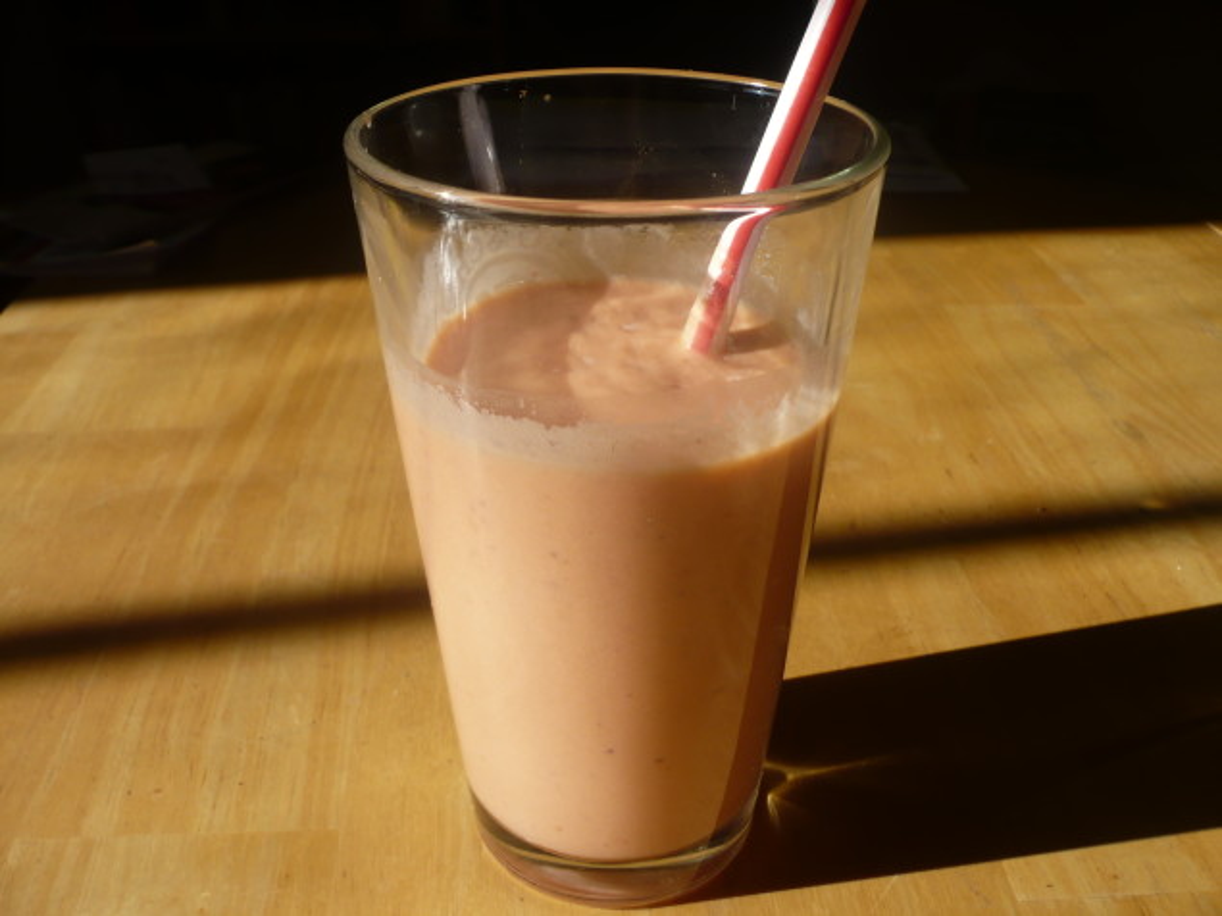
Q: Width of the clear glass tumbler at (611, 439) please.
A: 7.8 cm
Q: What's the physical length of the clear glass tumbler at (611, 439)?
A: 15.2 cm
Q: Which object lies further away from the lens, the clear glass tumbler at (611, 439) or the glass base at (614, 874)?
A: the glass base
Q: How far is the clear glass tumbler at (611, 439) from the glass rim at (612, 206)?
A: 4.3 cm
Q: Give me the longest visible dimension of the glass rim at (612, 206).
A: 8.8 cm
